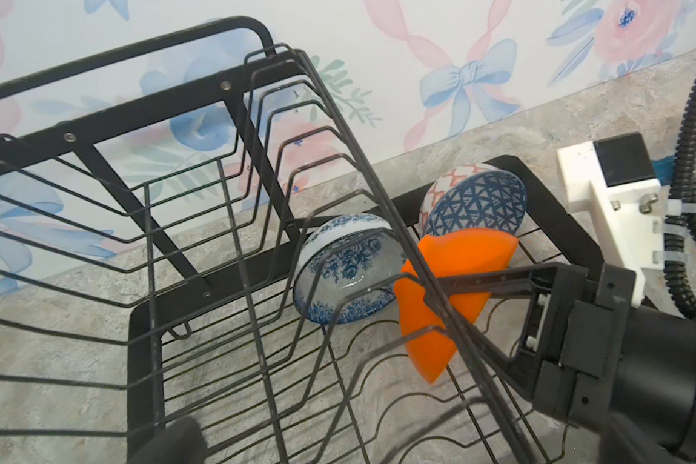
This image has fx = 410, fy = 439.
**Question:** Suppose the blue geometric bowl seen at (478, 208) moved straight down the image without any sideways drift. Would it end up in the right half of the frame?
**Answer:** yes

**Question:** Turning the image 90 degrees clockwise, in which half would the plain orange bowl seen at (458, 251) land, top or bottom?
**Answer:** bottom

